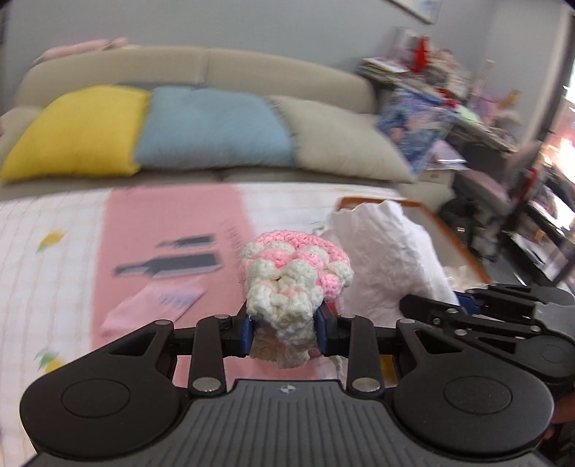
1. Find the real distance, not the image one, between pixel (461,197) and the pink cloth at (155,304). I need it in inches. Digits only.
49.0
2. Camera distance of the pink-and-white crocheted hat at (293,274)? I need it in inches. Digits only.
5.1
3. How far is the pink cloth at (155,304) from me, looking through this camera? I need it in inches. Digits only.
13.6
